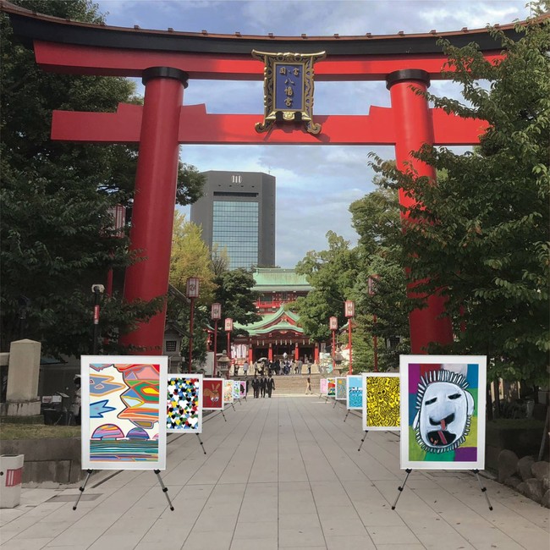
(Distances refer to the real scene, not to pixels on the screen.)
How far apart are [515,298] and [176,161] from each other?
1121 centimetres

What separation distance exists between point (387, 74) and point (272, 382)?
77.2 ft

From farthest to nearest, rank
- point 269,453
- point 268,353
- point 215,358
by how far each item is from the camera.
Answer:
point 268,353 → point 215,358 → point 269,453

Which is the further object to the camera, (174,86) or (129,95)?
(129,95)

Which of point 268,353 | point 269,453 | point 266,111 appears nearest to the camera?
point 269,453

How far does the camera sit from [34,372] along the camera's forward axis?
31.8 feet

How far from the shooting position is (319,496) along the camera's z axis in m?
7.46

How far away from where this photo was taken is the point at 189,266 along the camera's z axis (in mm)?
38969

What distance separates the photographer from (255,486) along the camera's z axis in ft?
26.8

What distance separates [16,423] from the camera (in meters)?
9.29

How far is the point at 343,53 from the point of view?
53.2 ft

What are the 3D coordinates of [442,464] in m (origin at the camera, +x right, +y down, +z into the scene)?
(2.06, 2.33, 6.86)

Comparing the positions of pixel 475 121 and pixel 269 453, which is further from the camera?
pixel 475 121

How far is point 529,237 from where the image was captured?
750 centimetres

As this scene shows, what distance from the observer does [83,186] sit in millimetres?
15328

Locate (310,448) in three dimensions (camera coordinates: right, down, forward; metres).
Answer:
(0.77, 3.81, 12.18)

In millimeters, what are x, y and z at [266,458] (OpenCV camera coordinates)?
(-157, 3582, 10875)

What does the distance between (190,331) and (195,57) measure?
11.1 m

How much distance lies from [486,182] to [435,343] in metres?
2.54

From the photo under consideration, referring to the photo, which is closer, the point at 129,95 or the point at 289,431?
the point at 289,431

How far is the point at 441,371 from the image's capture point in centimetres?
697

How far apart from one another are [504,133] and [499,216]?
1.17 metres

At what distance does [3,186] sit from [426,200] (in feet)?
38.7
